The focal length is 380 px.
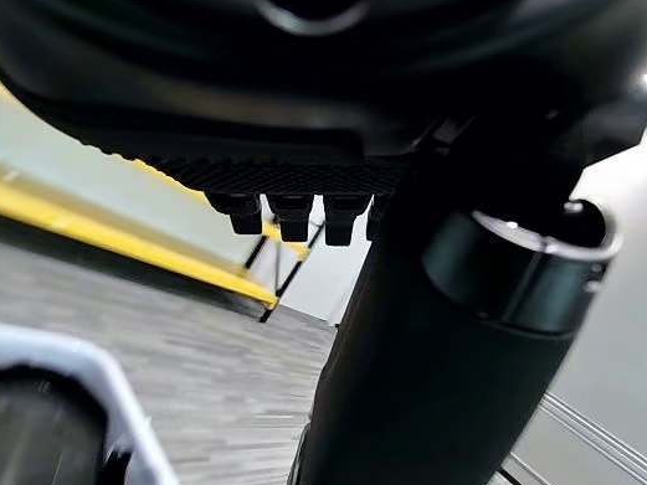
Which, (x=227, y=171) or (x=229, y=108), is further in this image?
(x=227, y=171)

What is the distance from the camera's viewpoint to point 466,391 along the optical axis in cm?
7.9

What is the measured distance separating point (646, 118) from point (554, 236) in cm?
2.4

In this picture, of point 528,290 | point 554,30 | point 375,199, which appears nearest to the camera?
point 554,30

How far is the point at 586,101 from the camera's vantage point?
0.194ft

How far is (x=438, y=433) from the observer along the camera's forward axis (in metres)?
0.083

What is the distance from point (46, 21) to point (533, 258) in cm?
8.2

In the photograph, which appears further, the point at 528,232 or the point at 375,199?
the point at 375,199

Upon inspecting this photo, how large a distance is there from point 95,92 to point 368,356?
2.78 inches

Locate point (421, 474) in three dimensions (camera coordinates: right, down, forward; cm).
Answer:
(2.4, 5.6, 8.7)

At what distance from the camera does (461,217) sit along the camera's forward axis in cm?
7.2

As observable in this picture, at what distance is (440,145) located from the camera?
6.8cm

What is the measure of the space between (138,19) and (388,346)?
70 millimetres

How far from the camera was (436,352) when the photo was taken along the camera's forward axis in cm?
7.8

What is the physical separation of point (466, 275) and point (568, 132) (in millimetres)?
30

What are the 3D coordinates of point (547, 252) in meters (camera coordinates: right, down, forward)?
(0.041, 0.002, 0.069)

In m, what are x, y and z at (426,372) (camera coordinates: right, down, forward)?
(0.022, 0.028, 0.079)

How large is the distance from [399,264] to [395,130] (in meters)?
0.029

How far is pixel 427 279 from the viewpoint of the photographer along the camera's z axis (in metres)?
0.076

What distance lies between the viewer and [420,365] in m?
0.079

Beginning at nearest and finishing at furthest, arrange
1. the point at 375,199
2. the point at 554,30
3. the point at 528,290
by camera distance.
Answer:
the point at 554,30, the point at 528,290, the point at 375,199

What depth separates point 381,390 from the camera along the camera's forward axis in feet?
0.269

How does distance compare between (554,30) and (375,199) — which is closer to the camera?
(554,30)
